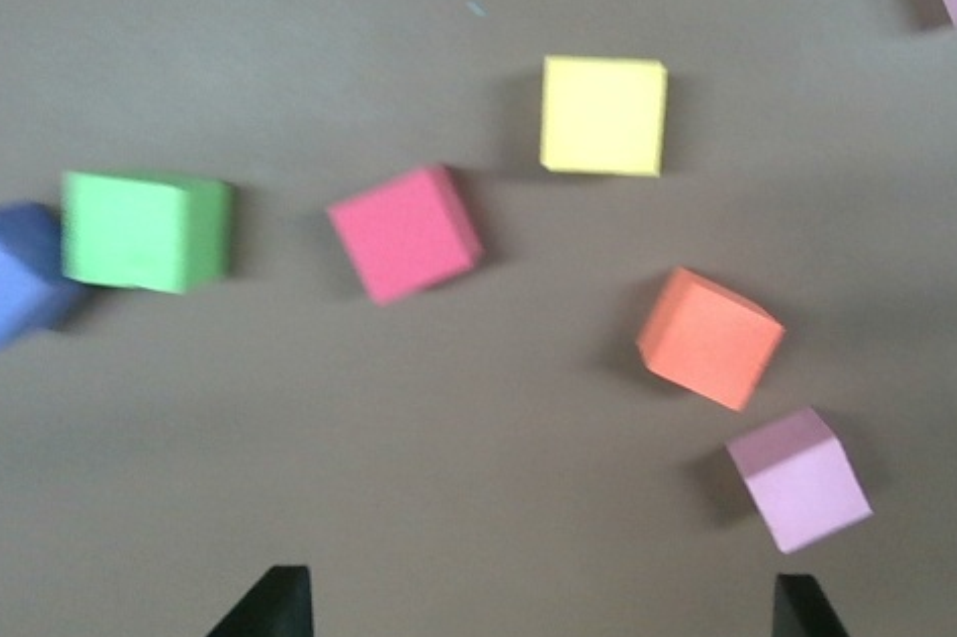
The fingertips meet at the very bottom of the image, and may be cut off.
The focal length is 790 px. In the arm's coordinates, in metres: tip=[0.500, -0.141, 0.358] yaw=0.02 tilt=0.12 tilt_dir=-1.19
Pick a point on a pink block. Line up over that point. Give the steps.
Pink block: at (798, 482)
Where the gripper would land: (552, 300)
Gap right in the picture ≈ 0.152 m
Gap up in the picture ≈ -0.111 m
Picture right, in the arm's axes = (cos(yaw), sin(yaw)) = (cos(0.02), sin(0.02)) = (1.000, 0.020)
Picture up, in the arm's axes = (-sin(yaw), cos(yaw)) = (-0.020, 1.000)
Move = gap right * picture right + gap up * picture up = 0.152 * (1.000, 0.020) + (-0.111) * (-0.020, 1.000) = (0.154, -0.108) m
New position = tip + move = (0.500, -0.141) + (0.154, -0.108) = (0.654, -0.249) m
Length of the move = sqrt(0.154^2 + (-0.108)^2) = 0.188 m
Lined up before the move (within 0.02 m)? 0.188 >= 0.02, so no
